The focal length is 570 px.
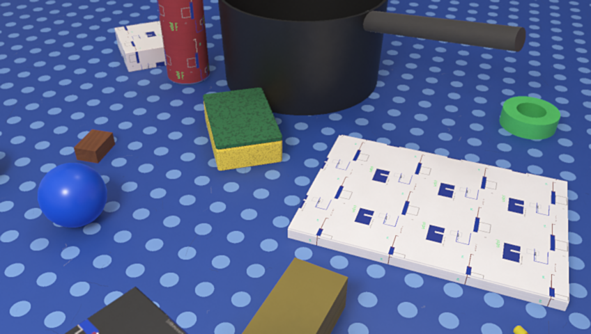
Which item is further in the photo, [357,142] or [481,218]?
[357,142]

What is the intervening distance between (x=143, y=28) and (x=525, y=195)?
538mm

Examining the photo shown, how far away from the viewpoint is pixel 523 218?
0.506 metres

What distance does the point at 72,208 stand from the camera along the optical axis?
476 mm

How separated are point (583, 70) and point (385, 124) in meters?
0.310

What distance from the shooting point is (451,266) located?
1.510 feet

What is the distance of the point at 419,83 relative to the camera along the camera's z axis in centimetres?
72.4

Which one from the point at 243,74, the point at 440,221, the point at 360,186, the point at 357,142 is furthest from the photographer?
the point at 243,74

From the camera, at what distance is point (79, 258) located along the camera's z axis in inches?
18.85

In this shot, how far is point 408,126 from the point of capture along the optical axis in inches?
25.35

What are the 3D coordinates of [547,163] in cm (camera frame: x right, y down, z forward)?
(26.0, -0.4, 59.0)

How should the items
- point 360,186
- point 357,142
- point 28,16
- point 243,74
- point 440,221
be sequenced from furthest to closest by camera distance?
1. point 28,16
2. point 243,74
3. point 357,142
4. point 360,186
5. point 440,221

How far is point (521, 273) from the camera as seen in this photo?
1.490ft

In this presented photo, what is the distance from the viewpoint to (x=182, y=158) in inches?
23.29

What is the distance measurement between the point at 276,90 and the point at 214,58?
0.550 feet

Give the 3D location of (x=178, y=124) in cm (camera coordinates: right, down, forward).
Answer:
(-13.2, -4.8, 64.4)

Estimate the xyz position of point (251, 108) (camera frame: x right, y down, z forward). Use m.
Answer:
(-0.047, -0.063, 0.610)

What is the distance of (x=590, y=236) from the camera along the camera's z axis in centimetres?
50.4

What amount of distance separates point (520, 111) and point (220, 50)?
1.315ft

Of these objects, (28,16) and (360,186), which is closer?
(360,186)

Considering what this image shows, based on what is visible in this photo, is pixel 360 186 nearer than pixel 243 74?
Yes

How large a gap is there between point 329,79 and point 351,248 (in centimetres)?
22.7

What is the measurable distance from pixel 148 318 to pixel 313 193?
0.316 meters
